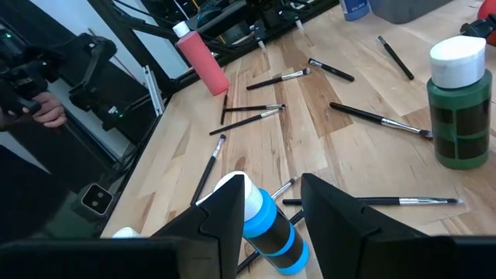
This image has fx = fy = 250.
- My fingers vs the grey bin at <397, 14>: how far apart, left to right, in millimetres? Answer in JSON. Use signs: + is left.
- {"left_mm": -221}
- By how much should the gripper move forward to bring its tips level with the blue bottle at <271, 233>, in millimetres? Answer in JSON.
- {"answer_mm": 43}
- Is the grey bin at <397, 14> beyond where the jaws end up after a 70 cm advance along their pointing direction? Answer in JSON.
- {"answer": false}
